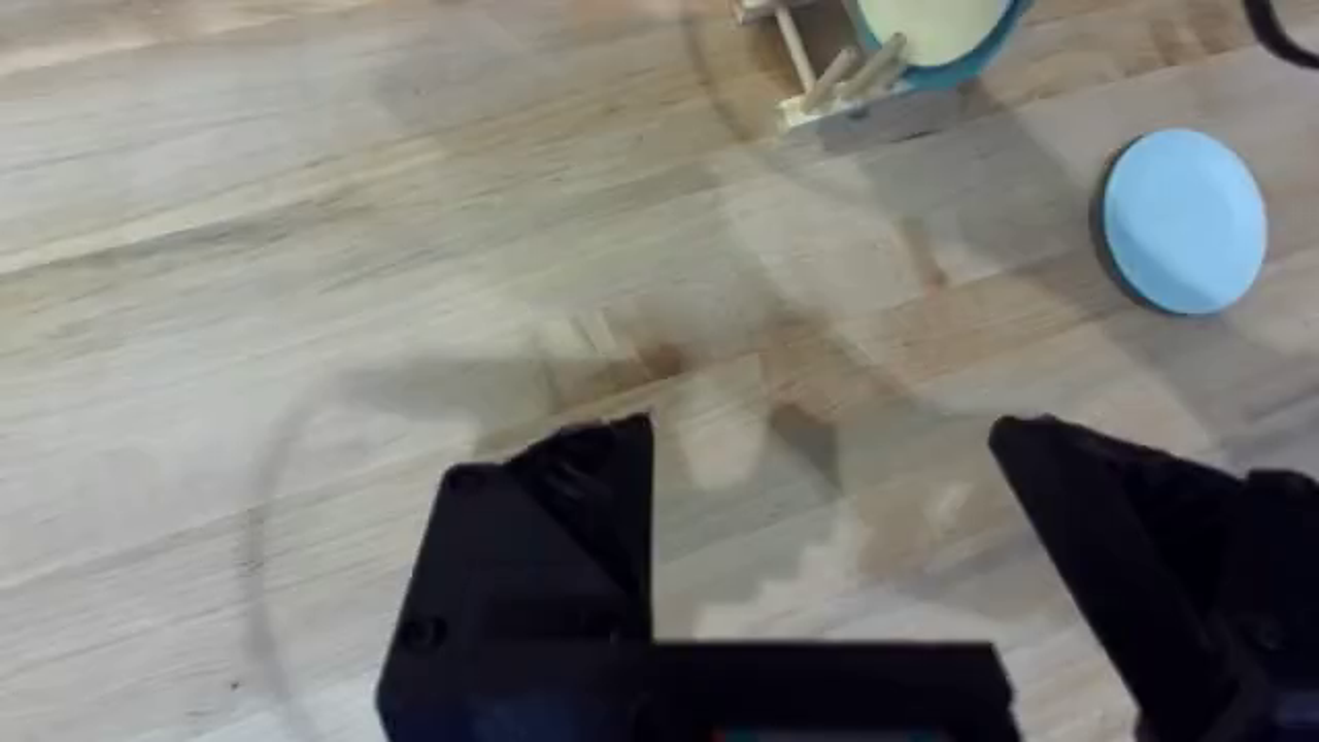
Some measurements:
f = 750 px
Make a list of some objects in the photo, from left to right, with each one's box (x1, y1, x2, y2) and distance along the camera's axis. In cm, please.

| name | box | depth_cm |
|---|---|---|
| wooden dish rack | [732, 0, 907, 132] | 39.2 |
| light blue round lid | [1103, 130, 1267, 315] | 45.7 |

